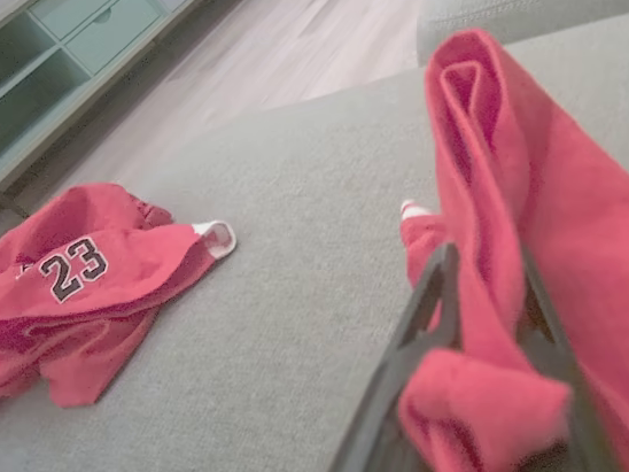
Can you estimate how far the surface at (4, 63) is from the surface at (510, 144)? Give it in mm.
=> 2379
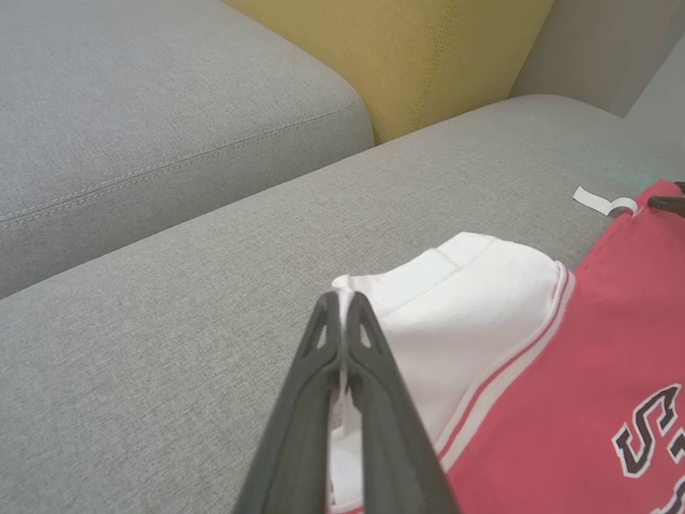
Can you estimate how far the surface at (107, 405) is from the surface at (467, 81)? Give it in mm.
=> 609
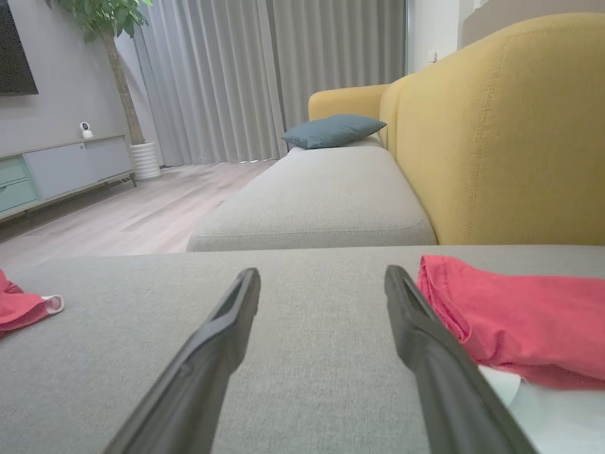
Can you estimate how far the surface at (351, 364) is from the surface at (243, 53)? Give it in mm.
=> 3957
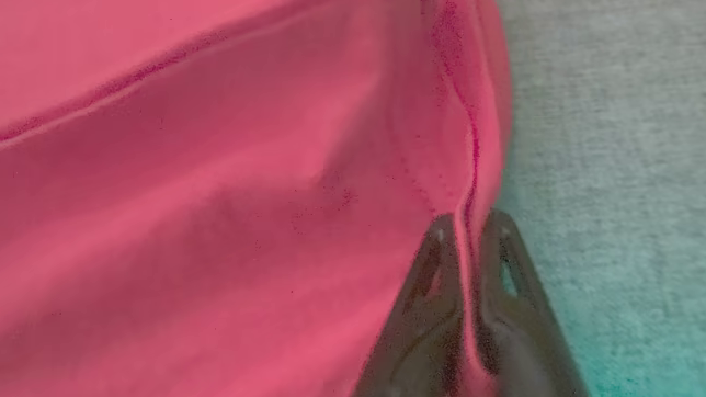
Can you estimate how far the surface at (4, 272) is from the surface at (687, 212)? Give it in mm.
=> 132
